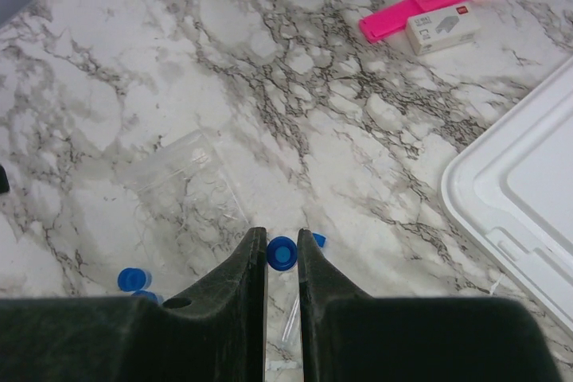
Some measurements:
For alignment with the lid located at x=533, y=182, what lateral step should the arm take (m)? Reply in plain English. Answer: Seen from the wrist camera, the lid located at x=533, y=182 is offset from the fingertips by 0.178m to the right.
How far must the end effector move forward until its tips are level with the lid located at x=533, y=182 (m)? Reply in plain English. Answer: In the pointing direction, the distance still to close between the jaws and the lid located at x=533, y=182 is 0.084m.
